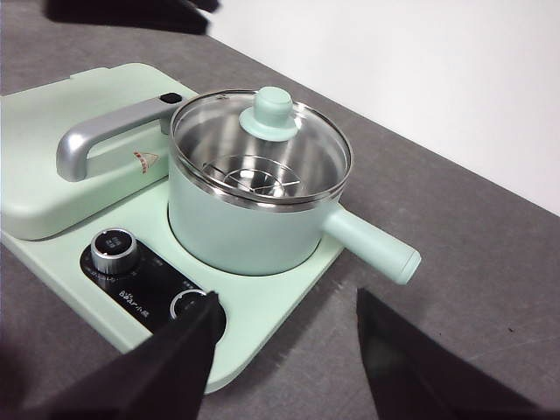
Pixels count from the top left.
| the lid at pixel (259, 146) lateral offset from jaws | 1.0 inches left |
| forward fingertip travel left to the lid at pixel (259, 146) | 9.3 inches |
